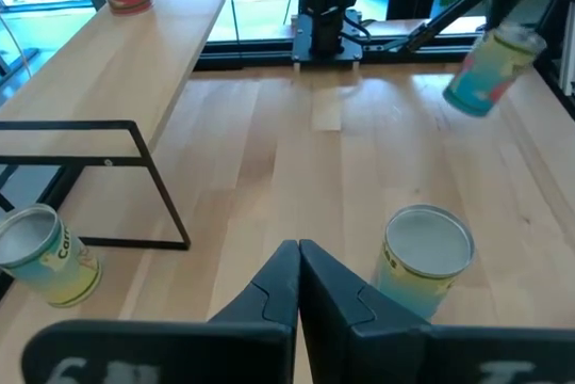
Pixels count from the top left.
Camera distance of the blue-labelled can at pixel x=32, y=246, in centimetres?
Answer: 32.2 cm
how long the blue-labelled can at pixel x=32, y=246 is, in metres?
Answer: 0.114 m
